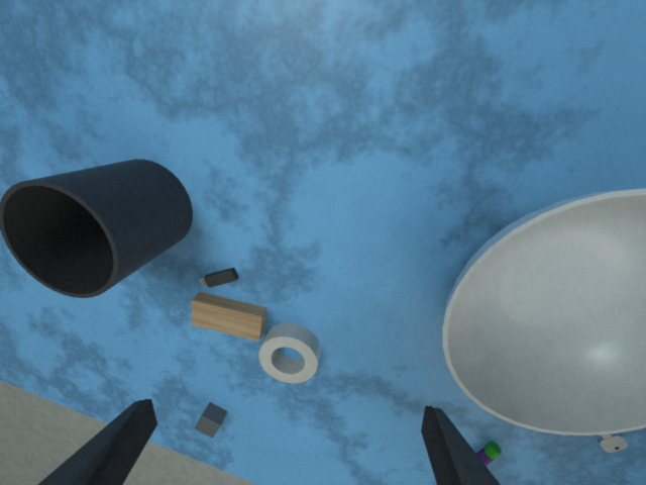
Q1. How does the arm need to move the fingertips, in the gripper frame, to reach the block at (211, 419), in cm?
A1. left by 11.5 centimetres, then down by 22.2 centimetres, then forward by 18.0 centimetres

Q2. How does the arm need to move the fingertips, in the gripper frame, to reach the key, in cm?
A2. right by 27.3 centimetres, then down by 19.8 centimetres, then forward by 14.4 centimetres

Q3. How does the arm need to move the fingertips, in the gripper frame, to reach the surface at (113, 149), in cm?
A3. left by 16.1 centimetres, then up by 5.8 centimetres, then forward by 19.0 centimetres

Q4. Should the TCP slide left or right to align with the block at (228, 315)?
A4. left

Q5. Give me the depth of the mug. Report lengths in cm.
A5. 22.8 centimetres

